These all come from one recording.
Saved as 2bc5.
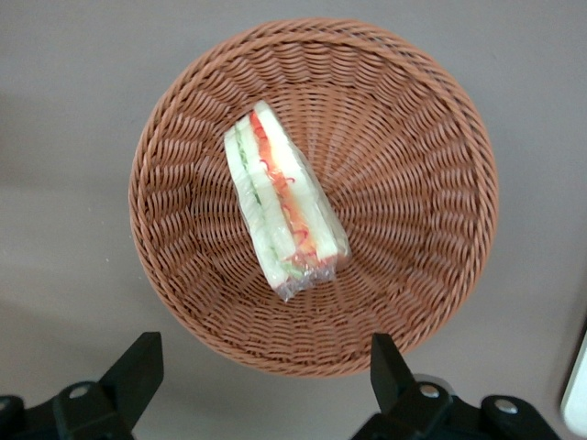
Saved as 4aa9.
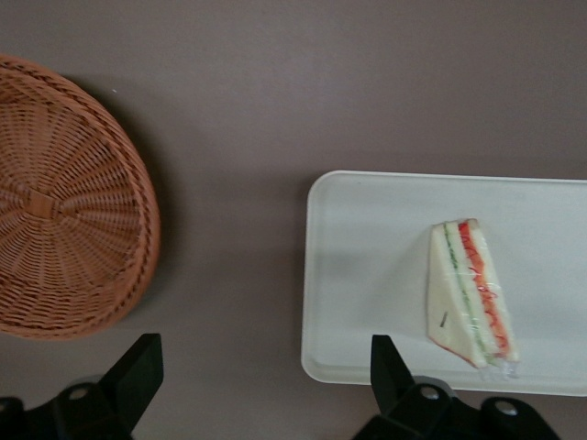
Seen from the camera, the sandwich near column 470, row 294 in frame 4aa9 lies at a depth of 34.4 centimetres.
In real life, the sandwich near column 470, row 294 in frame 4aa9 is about 14.8 centimetres long.
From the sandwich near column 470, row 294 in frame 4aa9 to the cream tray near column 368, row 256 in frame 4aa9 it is 11.1 centimetres.
